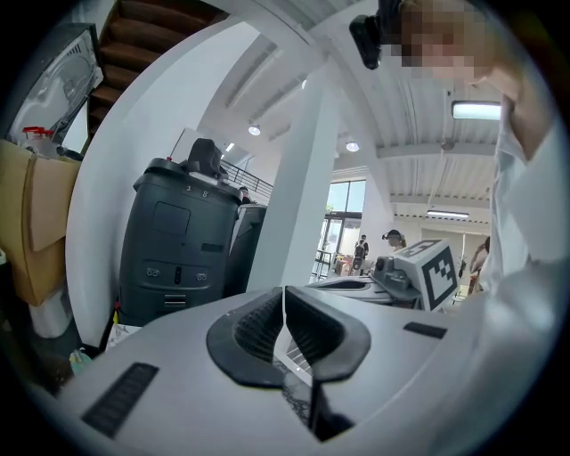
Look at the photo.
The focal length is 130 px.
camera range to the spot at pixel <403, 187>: 2.56 meters.
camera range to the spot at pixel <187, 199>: 0.52 meters.
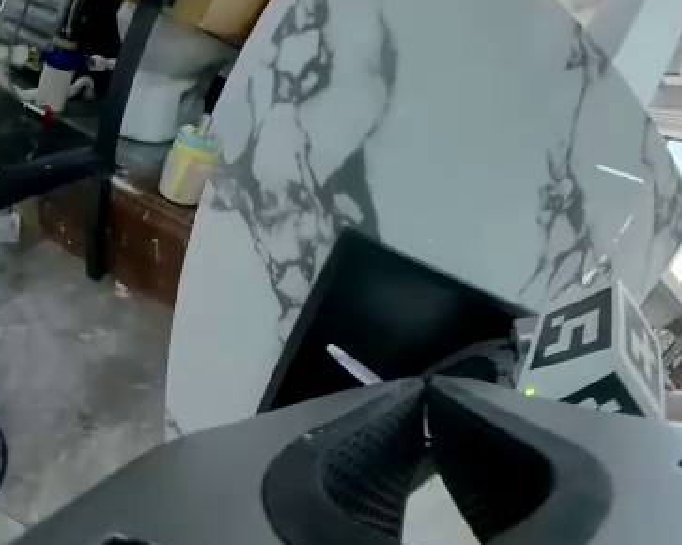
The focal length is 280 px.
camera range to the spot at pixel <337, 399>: 0.10 meters.
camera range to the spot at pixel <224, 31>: 0.59 meters.
